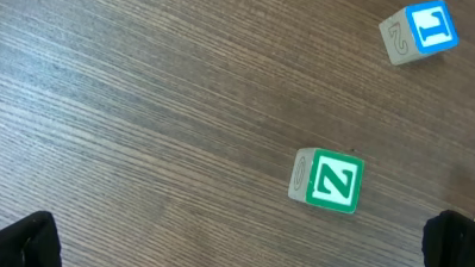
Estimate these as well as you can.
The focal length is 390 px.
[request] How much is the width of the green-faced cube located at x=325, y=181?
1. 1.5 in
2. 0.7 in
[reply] 1. 1.5 in
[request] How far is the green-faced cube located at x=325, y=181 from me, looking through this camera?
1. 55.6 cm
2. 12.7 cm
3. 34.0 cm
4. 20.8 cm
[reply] 4. 20.8 cm
